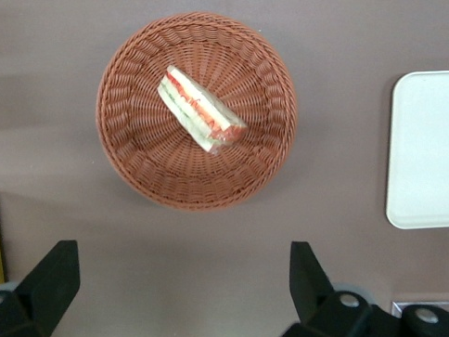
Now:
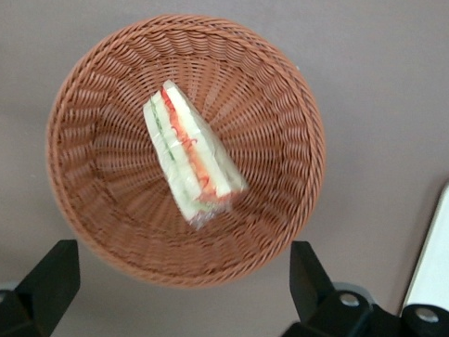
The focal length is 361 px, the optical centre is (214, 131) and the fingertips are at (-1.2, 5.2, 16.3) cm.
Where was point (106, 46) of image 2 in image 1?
[121, 54]
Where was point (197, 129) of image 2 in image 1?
[198, 92]
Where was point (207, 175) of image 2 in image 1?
[212, 119]
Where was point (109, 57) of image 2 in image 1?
[125, 60]
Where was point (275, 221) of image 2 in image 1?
[273, 144]
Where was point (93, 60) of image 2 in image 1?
[114, 66]
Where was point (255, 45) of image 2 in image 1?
[222, 24]
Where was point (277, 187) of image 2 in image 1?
[269, 121]
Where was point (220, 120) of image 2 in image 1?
[214, 83]
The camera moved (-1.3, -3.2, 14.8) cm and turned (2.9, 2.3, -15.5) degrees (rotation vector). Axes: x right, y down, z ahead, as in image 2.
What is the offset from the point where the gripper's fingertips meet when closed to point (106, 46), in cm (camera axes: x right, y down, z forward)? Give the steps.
Same point in image 1: (121, 54)
Lens distortion: small
Without the rotation = (121, 54) rotated by (-2.9, -2.3, 15.5) degrees = (128, 48)
Disparity in x = 128 − 106 = 22 px
Pixels from centre = 128 − 214 = -86 px
Depth = (focal length × move right − pixels from centre × move ahead) ÷ disparity = (361 × (-1.3) − (-86) × 14.8) ÷ 22 = (-469.3 − (-1272.8)) ÷ 22 = 803.5 ÷ 22 = 36.5 cm
Right of the camera = (x − centre x) × depth ÷ focal length = (106 − 214) × 36.5 ÷ 361 = -10.9 cm
Down from the camera = (y − centre y) × depth ÷ focal length = (46 − 131) × 36.5 ÷ 361 = -8.6 cm
Offset = (right, down, depth) − fingertips = (-10.9, -8.6, 36.5) − (-1.2, 5.2, 16.3) = (-9.7, -13.8, 20.2) cm
If I closed now, would that point be between the fingertips? no
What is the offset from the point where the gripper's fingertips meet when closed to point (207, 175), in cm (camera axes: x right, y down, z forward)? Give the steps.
Same point in image 1: (212, 119)
Lens distortion: small
Without the rotation = (212, 119) rotated by (-2.9, -2.3, 15.5) degrees = (198, 135)
Disparity in y = 135 − 175 = -40 px
Pixels from centre = 135 − 131 = 4 px
Depth = (focal length × move down − pixels from centre × move ahead) ÷ disparity = (361 × (-3.2) − 4 × 14.8) ÷ (-40) = (-1155.2 − 59.2) ÷ (-40) = -1214.4 ÷ (-40) = 30.4 cm
Right of the camera = (x − centre x) × depth ÷ focal length = (207 − 214) × 30.4 ÷ 361 = -0.6 cm
Down from the camera = (y − centre y) × depth ÷ focal length = (175 − 131) × 30.4 ÷ 361 = 3.7 cm
Offset = (right, down, depth) − fingertips = (-0.6, 3.7, 30.4) − (-1.2, 5.2, 16.3) = (0.6, -1.5, 14.1) cm
If I closed now, would that point be between the fingertips? no
